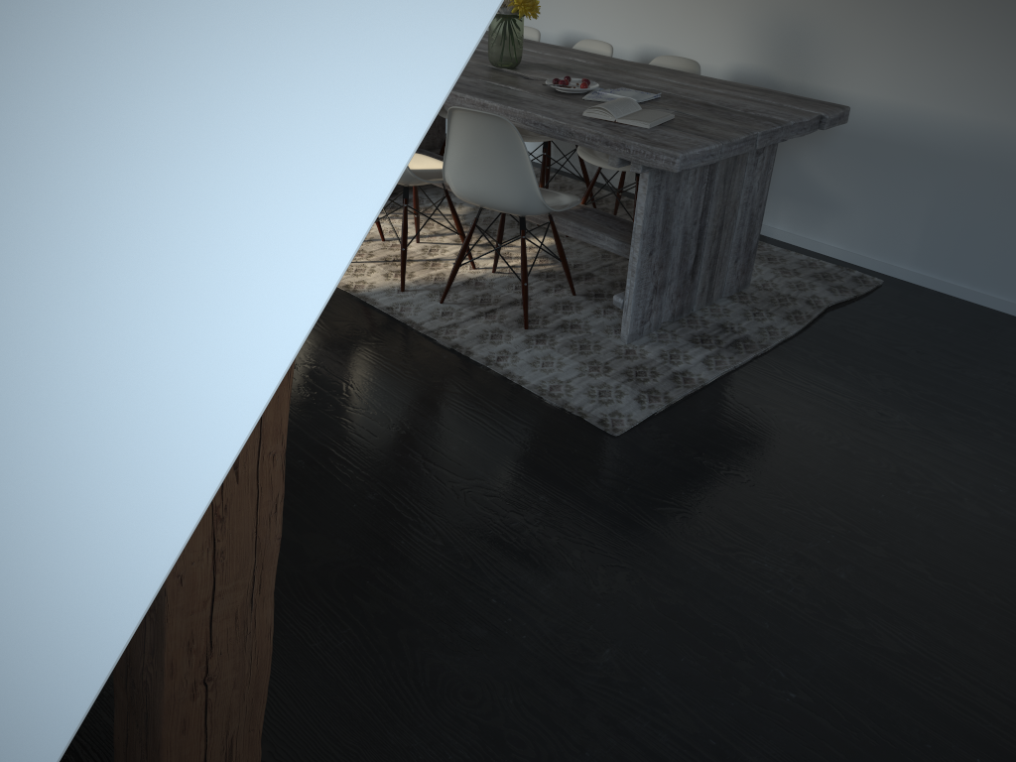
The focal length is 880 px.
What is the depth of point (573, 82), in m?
3.34
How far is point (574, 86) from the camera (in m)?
3.33
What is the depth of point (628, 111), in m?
2.97
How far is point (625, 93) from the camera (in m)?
3.29
